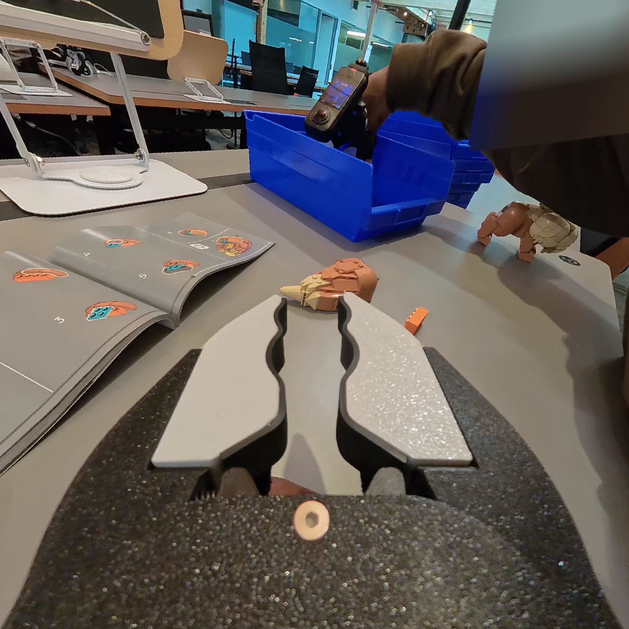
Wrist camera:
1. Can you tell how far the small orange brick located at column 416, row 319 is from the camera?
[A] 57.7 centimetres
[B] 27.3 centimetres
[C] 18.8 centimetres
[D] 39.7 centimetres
[B] 27.3 centimetres
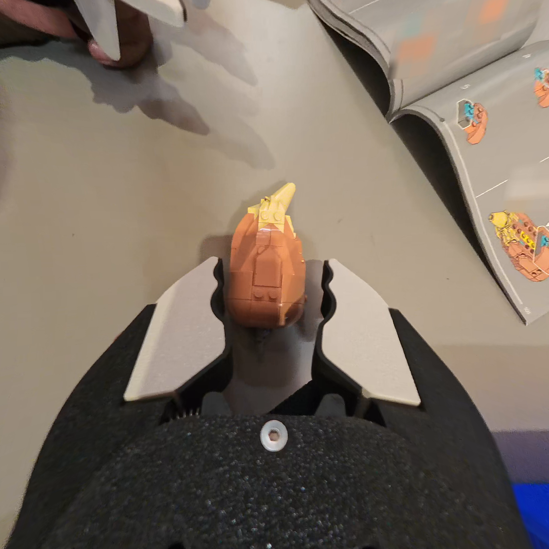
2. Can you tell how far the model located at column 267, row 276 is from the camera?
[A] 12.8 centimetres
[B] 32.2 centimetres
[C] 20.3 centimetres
[A] 12.8 centimetres
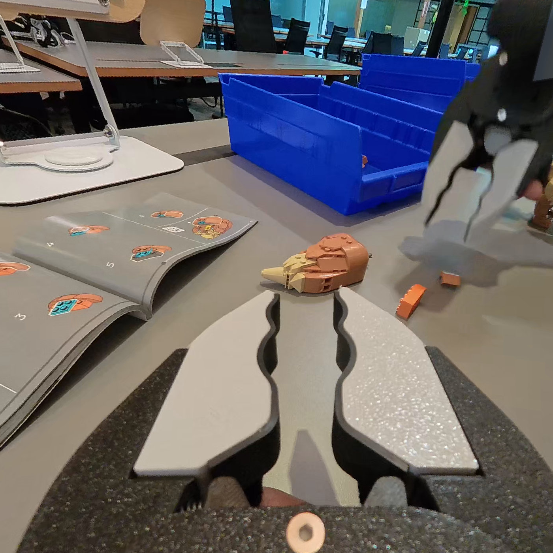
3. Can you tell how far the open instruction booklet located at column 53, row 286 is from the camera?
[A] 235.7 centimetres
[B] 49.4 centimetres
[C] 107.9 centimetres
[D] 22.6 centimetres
[D] 22.6 centimetres
